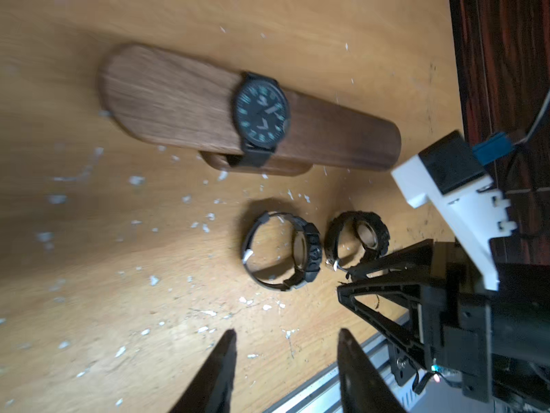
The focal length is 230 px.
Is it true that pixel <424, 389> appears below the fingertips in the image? yes
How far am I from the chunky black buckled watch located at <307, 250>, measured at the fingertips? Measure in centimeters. 13.1
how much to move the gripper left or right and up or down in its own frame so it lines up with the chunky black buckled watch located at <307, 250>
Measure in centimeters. right: 2.5 / down: 4.6
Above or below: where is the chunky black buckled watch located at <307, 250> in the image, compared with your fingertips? above
